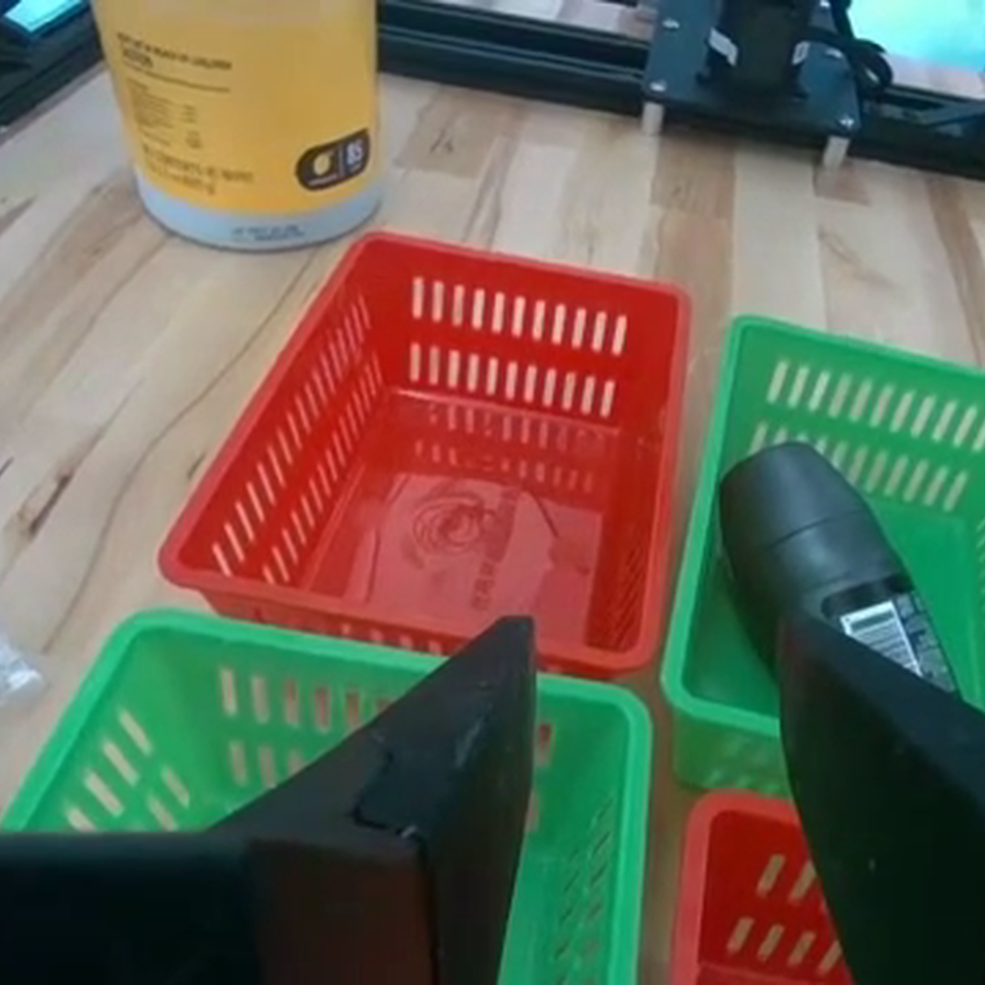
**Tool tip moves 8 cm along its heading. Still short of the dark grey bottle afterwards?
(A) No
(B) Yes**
(B) Yes

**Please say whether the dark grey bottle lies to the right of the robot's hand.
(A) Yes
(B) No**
(A) Yes

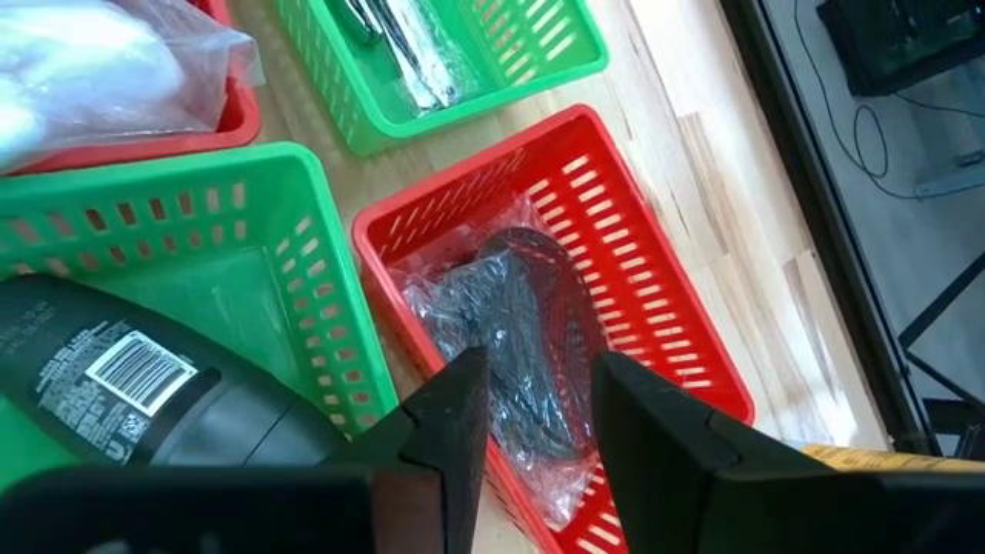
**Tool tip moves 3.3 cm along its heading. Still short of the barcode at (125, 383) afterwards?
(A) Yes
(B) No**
(B) No

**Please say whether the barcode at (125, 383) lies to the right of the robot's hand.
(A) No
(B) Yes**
(A) No

